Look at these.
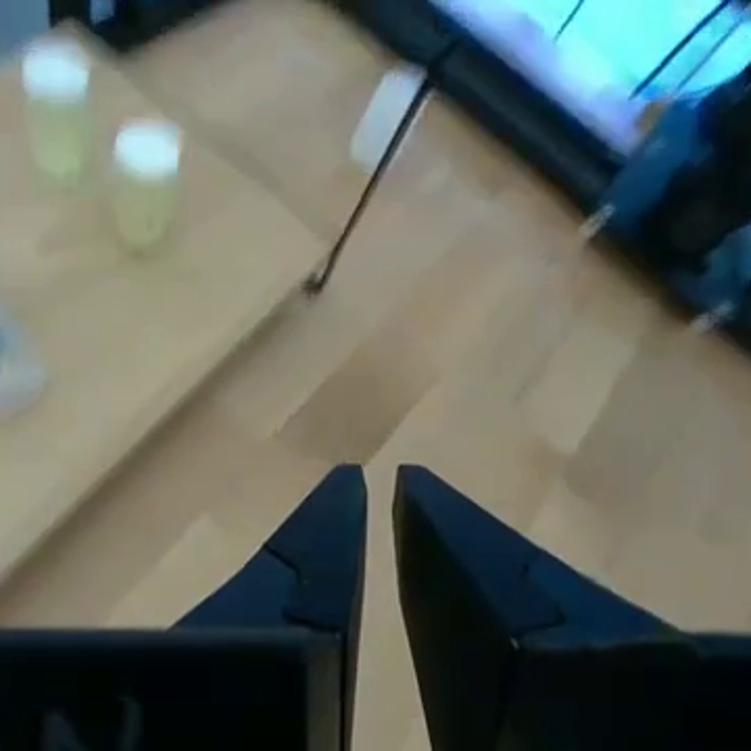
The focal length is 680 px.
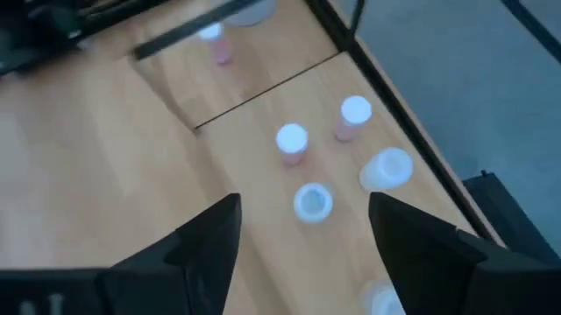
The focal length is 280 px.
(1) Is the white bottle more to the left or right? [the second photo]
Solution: right
